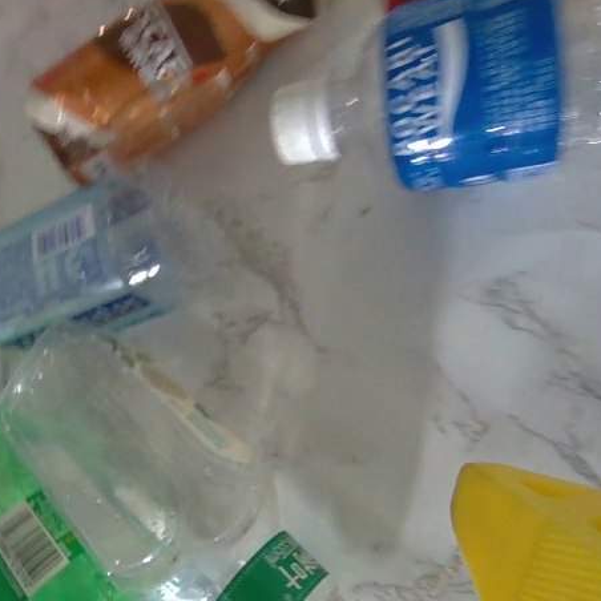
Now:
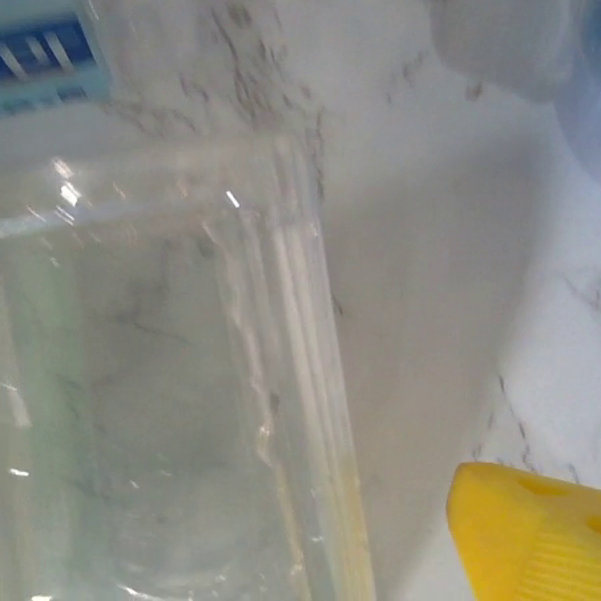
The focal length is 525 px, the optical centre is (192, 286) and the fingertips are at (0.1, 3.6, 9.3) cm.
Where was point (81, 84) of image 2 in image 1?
[153, 310]
